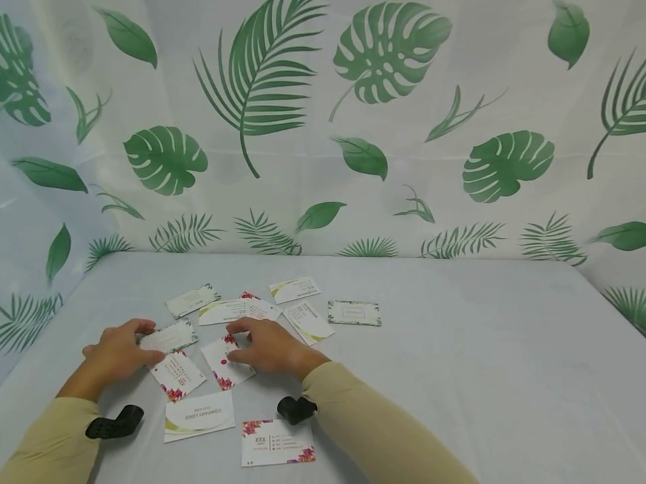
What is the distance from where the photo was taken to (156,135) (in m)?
0.532

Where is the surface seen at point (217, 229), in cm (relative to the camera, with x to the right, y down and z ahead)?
(-22.7, -2.9, 68.2)

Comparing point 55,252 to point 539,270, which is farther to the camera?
point 539,270

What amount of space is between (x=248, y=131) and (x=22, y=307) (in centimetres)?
46.3

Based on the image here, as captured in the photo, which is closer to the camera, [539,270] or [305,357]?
[305,357]

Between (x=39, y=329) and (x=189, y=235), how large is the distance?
0.317m

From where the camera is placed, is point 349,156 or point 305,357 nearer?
point 305,357

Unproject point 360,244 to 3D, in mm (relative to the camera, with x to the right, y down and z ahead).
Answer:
(78, 6, 702)

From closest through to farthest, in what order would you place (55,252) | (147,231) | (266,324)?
(266,324), (55,252), (147,231)

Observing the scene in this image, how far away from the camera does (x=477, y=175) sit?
0.591 metres

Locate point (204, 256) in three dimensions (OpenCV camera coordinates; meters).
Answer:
(-0.264, 0.036, 0.704)

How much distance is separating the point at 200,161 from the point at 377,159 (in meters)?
0.316

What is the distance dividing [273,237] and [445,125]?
39.0 centimetres

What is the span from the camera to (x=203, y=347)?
50.7 cm

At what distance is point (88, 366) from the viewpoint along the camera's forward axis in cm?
38.3

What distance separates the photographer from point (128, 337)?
44.1 centimetres

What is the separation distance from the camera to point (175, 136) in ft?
1.781

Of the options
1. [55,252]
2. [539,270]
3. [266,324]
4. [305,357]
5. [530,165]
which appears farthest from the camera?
[539,270]

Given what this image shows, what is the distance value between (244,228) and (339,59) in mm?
383

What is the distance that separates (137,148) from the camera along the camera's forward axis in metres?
0.542

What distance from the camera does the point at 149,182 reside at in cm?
58.4

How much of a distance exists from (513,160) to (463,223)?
15.2 cm

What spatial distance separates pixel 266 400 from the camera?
1.473 ft
